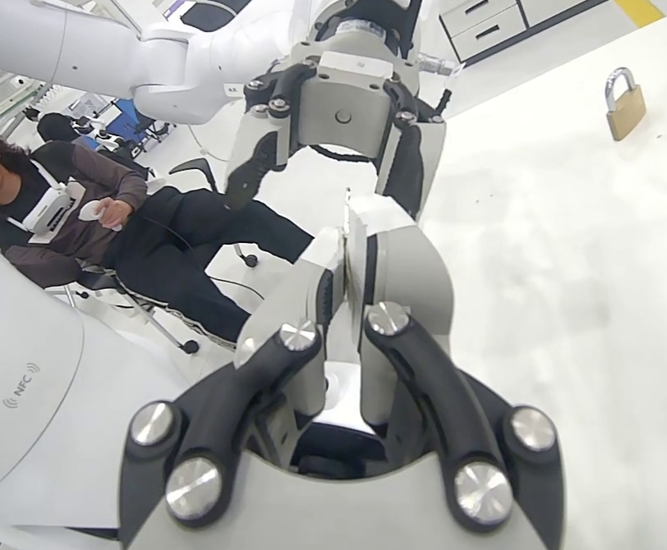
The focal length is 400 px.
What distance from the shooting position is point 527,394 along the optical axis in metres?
0.293

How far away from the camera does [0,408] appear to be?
0.318 m

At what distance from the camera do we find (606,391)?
26.2 cm

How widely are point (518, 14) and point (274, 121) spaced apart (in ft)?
7.731

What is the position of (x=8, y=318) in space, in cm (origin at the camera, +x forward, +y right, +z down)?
(33.2, -28.2, 3.9)

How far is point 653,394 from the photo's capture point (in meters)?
0.244

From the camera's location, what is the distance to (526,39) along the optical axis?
1989 millimetres

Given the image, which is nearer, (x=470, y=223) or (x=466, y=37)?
(x=470, y=223)

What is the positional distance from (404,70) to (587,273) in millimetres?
228

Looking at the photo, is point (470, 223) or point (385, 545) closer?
point (385, 545)

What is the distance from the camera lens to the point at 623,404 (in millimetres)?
252

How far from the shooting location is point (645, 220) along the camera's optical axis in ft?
1.008

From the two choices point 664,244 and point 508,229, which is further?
point 508,229

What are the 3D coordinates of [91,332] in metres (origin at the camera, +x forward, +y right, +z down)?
(0.421, -0.258, 0.063)

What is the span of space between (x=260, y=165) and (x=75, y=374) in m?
0.317

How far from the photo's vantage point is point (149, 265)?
110.4cm

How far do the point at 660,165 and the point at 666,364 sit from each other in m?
0.186
